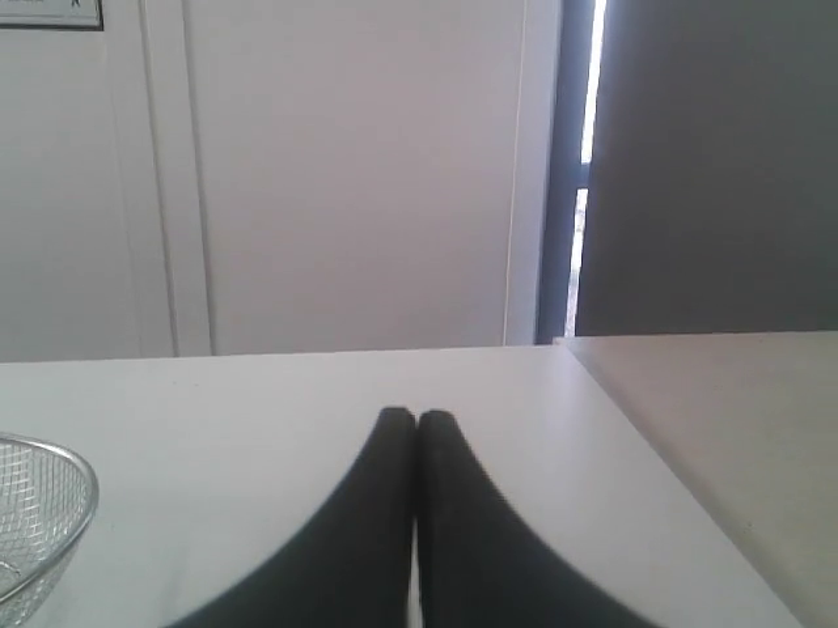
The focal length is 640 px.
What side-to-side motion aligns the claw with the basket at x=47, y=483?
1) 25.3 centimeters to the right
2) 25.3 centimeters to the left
2) 25.3 centimeters to the left
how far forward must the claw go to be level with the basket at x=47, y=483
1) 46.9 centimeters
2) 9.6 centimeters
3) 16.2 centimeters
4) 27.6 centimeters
4) 27.6 centimeters
